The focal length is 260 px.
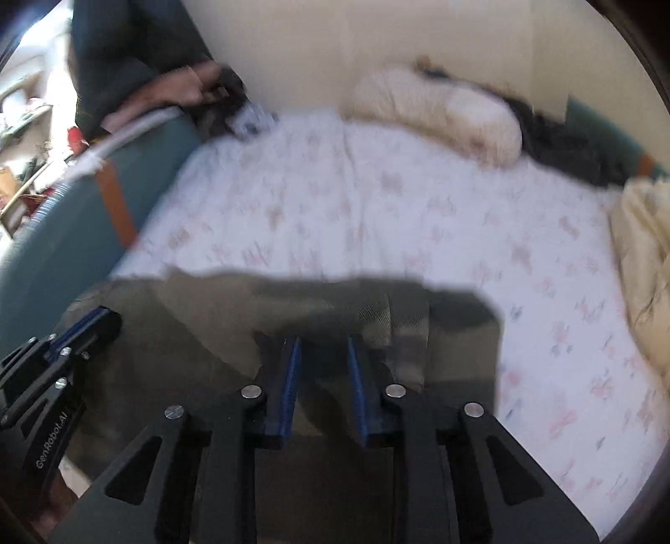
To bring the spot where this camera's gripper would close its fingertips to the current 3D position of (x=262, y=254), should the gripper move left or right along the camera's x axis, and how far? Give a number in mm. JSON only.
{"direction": "left", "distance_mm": 90}

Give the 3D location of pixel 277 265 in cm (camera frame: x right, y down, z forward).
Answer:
(-6.3, -1.7, 33.9)

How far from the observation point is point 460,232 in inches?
13.32

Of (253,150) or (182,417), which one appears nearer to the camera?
(182,417)

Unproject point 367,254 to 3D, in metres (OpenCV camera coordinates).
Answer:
(0.056, -0.031, 0.332)

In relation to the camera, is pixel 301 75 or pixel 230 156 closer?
pixel 230 156

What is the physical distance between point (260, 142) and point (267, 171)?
209 mm

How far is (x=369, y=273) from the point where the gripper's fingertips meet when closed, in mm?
194

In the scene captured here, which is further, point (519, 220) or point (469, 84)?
point (469, 84)

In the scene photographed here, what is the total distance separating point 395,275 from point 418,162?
333 mm

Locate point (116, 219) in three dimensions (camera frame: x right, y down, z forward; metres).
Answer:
(-0.388, -0.108, 0.354)

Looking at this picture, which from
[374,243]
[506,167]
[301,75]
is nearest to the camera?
[374,243]

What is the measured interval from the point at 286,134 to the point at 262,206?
1.262 ft

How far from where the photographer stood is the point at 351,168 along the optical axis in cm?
50.0

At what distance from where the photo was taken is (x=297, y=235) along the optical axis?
1.230 ft

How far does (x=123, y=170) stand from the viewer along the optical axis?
354mm

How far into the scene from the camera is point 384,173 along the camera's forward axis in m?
0.47

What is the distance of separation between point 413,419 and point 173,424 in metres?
0.07

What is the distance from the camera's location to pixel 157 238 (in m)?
0.41

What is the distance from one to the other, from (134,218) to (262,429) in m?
0.53

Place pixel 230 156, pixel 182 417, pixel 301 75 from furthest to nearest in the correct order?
pixel 301 75, pixel 230 156, pixel 182 417

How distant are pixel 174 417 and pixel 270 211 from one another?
1.317ft

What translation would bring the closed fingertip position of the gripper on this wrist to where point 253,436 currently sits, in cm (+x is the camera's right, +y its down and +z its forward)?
(-2.2, 1.0, -6.7)

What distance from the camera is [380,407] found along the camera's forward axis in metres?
0.07

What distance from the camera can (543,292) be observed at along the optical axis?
24.9 centimetres

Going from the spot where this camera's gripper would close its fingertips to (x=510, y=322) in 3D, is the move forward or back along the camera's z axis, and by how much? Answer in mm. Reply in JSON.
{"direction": "forward", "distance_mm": 105}

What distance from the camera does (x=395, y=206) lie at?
15.68 inches
